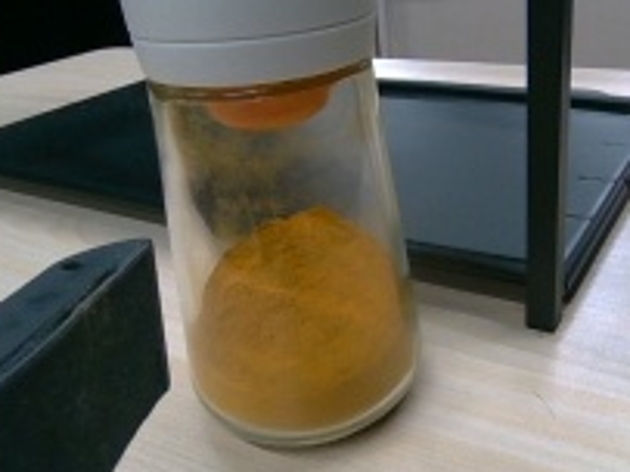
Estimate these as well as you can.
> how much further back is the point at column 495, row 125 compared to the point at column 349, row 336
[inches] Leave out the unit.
7.6
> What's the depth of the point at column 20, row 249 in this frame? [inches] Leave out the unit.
13.1
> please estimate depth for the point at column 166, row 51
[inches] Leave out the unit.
5.7
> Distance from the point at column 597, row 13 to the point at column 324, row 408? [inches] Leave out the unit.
57.0
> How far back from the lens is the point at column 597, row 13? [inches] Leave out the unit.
54.4
